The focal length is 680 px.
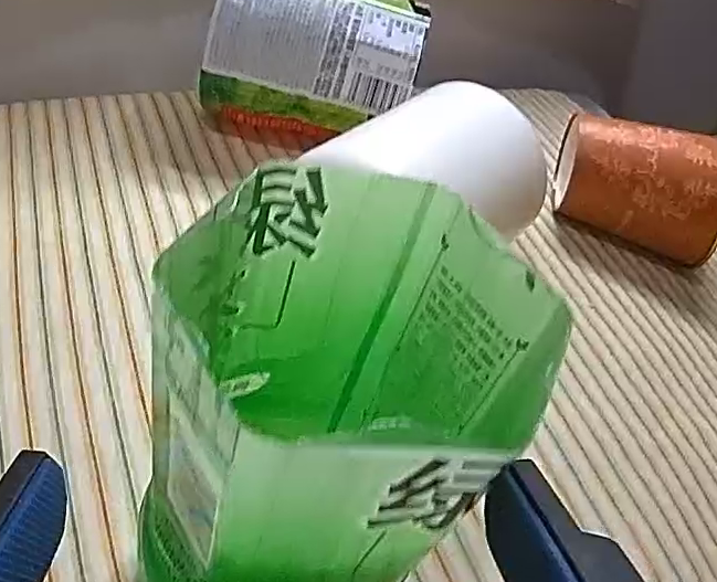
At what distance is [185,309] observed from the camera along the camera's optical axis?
9.9cm

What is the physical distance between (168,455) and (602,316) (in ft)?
0.79

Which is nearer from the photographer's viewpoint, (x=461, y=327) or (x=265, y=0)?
(x=461, y=327)

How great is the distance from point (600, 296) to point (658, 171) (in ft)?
0.22

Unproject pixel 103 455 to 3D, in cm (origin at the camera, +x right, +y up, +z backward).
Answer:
(-7.5, -4.9, -18.8)

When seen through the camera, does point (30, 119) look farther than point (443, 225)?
Yes

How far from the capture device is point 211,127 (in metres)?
0.32

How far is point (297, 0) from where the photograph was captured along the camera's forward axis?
278 millimetres

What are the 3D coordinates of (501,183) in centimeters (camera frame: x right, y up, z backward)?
(5.2, 3.8, -24.0)

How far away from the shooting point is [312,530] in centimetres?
9.3

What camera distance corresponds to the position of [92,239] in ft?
0.82

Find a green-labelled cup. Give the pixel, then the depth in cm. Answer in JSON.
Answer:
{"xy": [323, 49], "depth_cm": 28.2}

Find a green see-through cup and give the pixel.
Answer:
(331, 429)

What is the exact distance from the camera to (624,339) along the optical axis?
29.0 cm

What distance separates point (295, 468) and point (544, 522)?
41 millimetres

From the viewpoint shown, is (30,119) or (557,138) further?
(557,138)

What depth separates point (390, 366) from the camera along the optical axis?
5.31 inches

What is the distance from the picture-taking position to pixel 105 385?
0.674ft

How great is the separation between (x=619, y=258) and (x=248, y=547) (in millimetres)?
285
